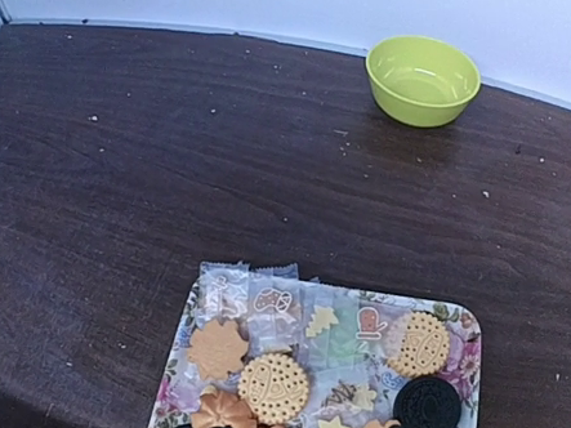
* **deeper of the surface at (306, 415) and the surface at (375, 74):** the surface at (375, 74)
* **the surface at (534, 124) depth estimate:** 416mm
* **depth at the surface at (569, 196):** 362mm
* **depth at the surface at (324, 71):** 468mm
